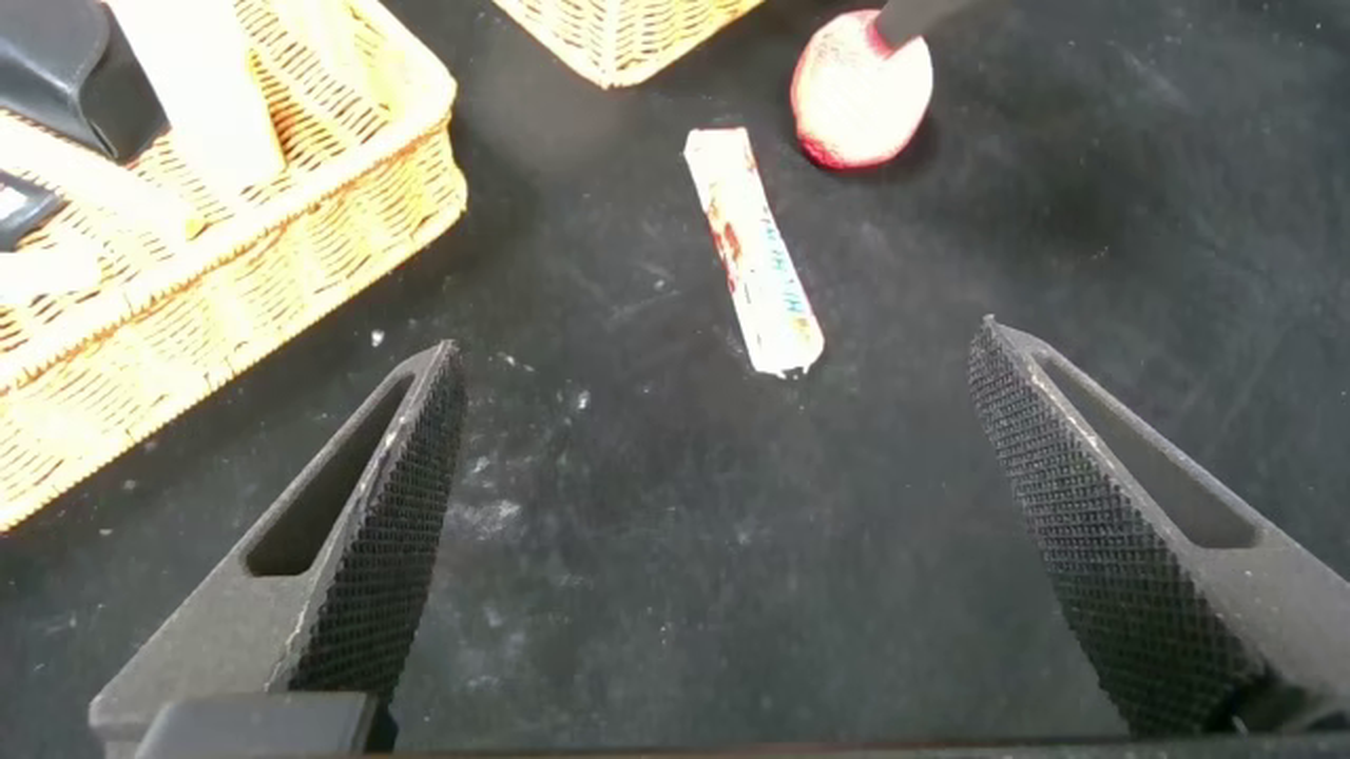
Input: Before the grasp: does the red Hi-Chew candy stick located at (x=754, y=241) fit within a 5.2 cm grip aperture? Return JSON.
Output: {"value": true}
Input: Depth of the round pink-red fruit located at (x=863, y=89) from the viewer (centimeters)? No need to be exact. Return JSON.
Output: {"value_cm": 32}
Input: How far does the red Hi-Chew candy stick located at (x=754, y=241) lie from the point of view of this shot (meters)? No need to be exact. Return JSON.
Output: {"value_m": 0.31}
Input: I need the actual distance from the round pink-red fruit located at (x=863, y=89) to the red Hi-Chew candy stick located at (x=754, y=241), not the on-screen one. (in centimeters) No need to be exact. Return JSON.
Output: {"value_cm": 9}
